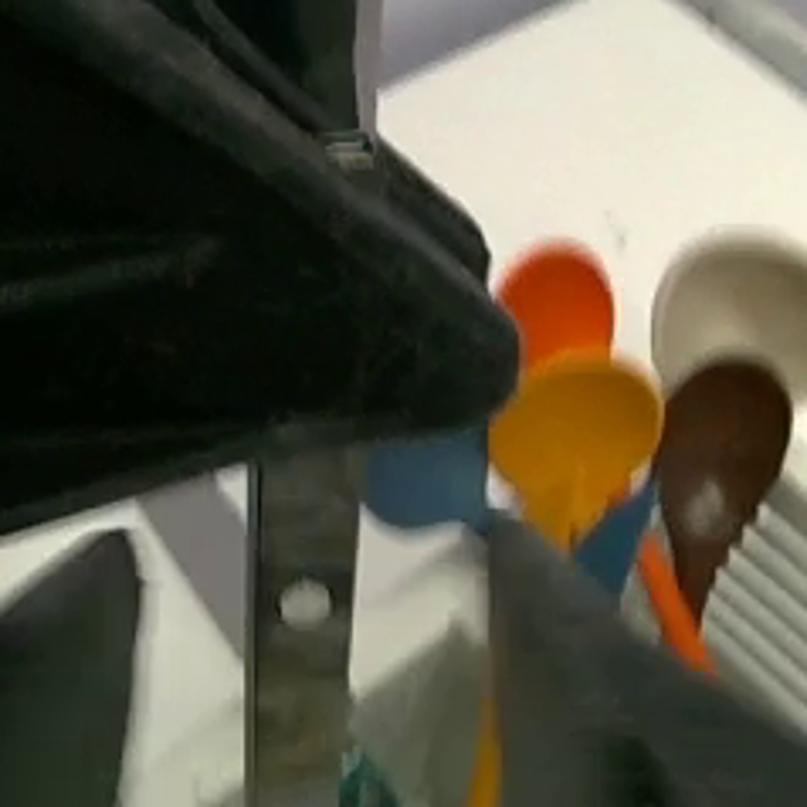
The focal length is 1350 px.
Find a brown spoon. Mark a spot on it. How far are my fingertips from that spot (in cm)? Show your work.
Where the fingertips would meet: pixel (312, 556), depth ≈ 14.9 cm
Brown spoon: pixel (727, 422), depth ≈ 32.3 cm
Forward = object depth - fingertip depth = 32.3 - 14.9 = 17.4 cm
Right of the fingertips ≈ 9.4 cm
Down from the fingertips ≈ -1.0 cm
Straight-line distance = √(forward² + right² + down²) = √(17.4² + 9.4² + (-1.0)²) = 19.8 cm
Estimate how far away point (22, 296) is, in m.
0.11
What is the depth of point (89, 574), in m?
0.13
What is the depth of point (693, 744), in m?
0.09
